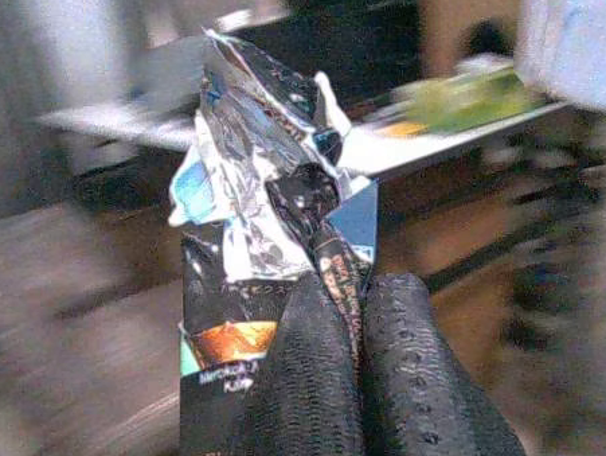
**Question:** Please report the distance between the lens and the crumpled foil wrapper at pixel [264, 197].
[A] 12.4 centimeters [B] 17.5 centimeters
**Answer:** A

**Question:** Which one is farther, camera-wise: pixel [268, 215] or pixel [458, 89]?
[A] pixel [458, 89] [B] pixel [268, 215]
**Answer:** A

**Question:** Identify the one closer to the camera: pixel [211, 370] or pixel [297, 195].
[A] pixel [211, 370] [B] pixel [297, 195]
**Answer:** A

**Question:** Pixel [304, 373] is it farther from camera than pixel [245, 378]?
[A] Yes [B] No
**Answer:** B

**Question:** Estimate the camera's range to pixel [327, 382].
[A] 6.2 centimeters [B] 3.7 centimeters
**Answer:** A

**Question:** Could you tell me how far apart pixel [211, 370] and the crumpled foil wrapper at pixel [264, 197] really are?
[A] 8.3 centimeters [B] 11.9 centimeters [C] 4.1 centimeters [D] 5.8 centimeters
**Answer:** C

